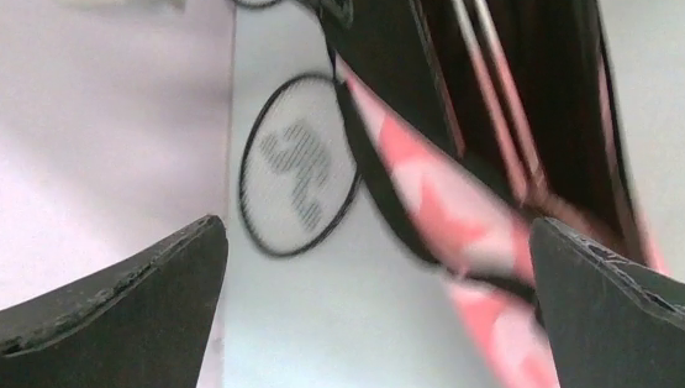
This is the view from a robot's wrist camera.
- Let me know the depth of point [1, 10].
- 585 mm
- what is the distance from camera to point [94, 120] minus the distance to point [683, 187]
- 285 mm
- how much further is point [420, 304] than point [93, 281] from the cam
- 434 mm
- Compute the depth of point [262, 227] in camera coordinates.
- 703 mm
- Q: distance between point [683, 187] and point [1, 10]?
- 682 mm
